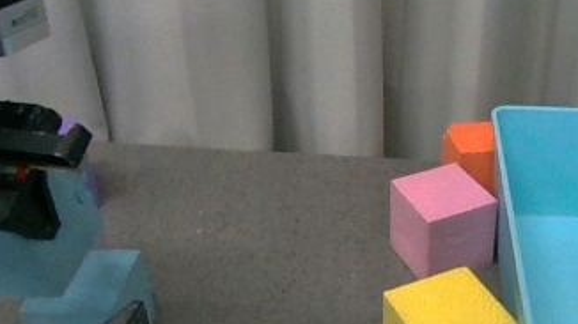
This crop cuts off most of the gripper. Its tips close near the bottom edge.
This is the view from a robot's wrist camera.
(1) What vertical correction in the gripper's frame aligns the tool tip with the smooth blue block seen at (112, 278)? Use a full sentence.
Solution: The TCP, moving up or down in gripper coordinates to center on the smooth blue block seen at (112, 278), needs to go 20.9 cm down.
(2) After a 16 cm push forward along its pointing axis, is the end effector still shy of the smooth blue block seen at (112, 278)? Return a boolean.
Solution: True
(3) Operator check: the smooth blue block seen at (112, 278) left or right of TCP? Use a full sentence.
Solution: Measured against the claw, the smooth blue block seen at (112, 278) lies left.
